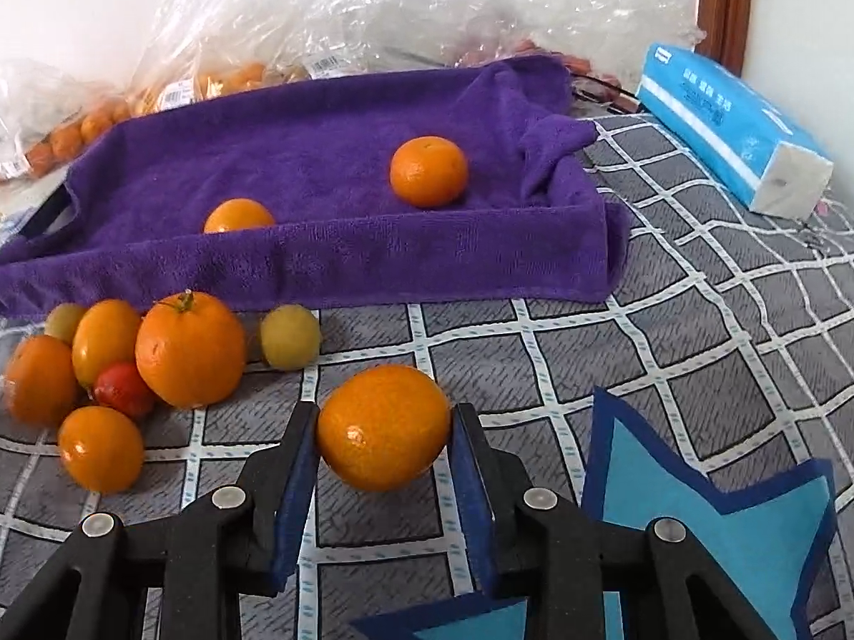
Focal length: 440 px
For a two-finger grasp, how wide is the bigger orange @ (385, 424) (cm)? 3.3cm.
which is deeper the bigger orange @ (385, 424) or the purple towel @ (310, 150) The purple towel.
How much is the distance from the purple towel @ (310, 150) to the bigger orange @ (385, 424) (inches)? 9.1in.
